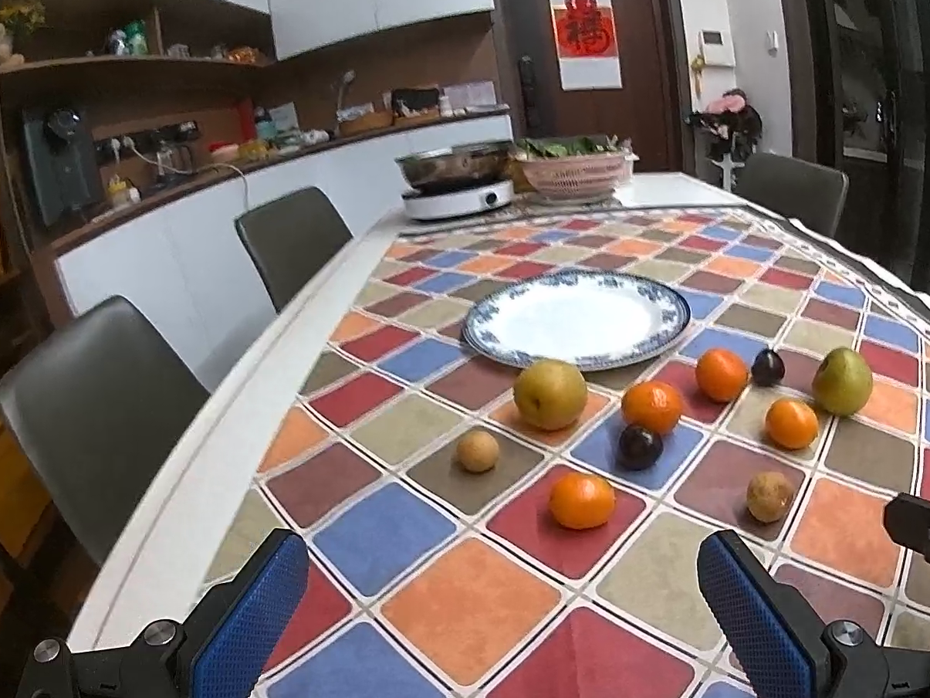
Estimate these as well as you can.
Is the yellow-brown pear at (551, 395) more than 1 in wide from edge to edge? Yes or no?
yes

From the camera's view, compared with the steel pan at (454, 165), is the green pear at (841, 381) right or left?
right

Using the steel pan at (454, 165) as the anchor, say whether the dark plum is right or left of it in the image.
right

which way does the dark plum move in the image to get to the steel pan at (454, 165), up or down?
up

